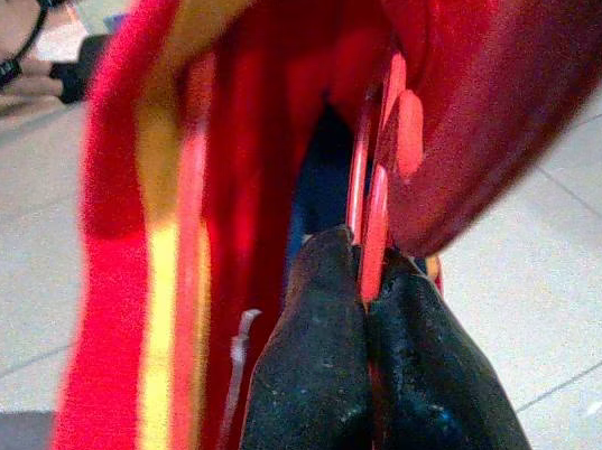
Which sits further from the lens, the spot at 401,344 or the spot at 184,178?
The spot at 184,178
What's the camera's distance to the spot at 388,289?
2.8 in
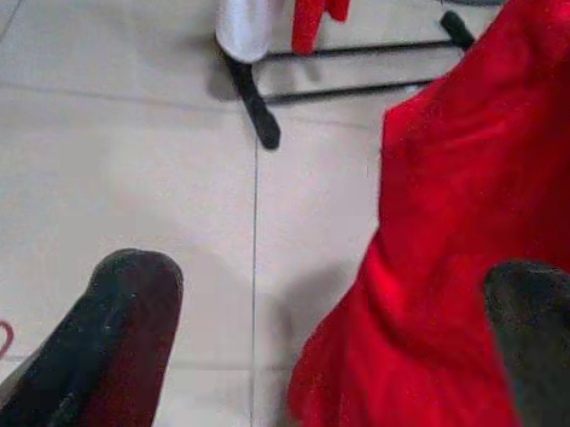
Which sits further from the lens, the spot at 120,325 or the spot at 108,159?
The spot at 108,159
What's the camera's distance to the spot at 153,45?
41.5 in
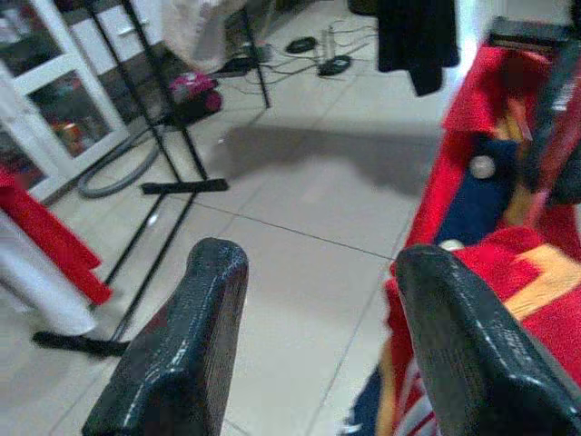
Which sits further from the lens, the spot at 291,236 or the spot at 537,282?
The spot at 291,236
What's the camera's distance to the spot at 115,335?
37.5 in
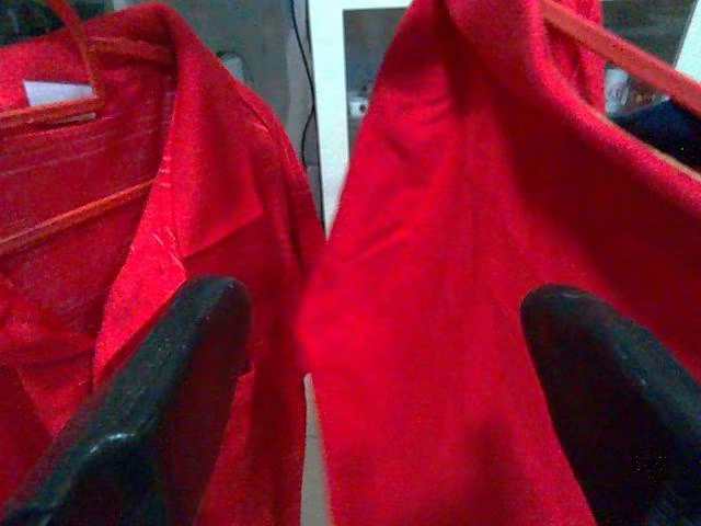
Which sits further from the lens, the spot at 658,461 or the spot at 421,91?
The spot at 421,91
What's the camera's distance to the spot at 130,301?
9.0 in
